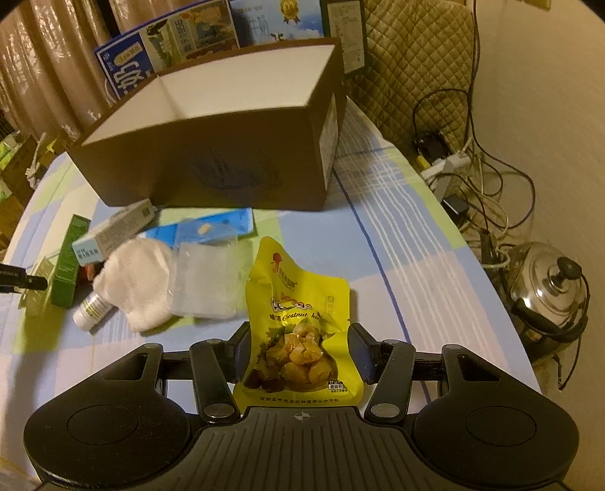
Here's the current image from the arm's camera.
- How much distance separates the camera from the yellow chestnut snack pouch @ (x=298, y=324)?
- 0.14 meters or so.
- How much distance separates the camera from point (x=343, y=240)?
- 0.26 meters or so.
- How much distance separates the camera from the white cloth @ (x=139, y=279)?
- 0.22 meters or so.
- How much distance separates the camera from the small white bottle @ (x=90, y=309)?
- 0.23 meters or so.
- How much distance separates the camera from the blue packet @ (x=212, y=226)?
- 0.28 meters or so.
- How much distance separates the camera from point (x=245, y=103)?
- 0.44 meters or so.
